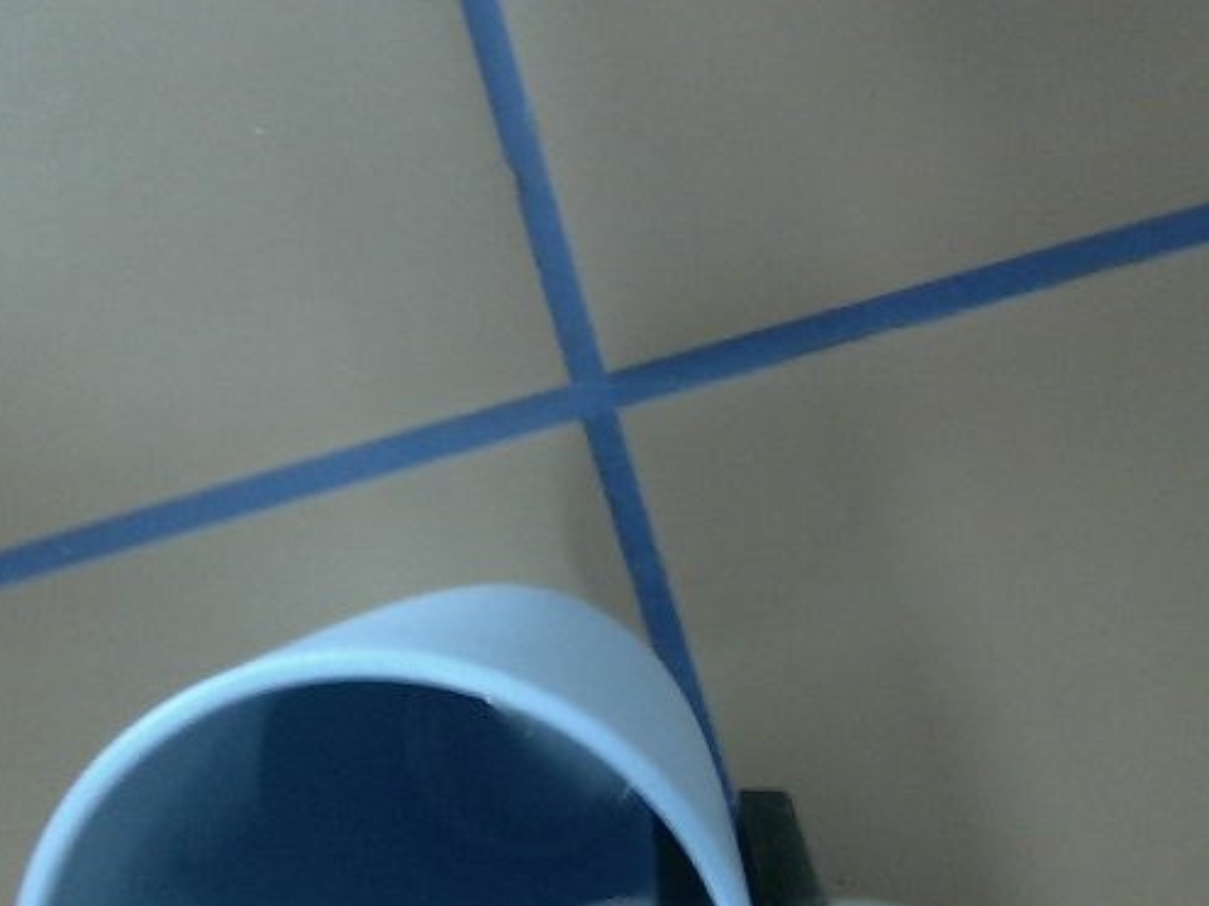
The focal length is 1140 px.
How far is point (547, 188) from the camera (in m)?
0.302
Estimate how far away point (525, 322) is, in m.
0.307
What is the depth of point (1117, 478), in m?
0.303
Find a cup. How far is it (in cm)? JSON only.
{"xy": [457, 765], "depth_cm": 24.4}
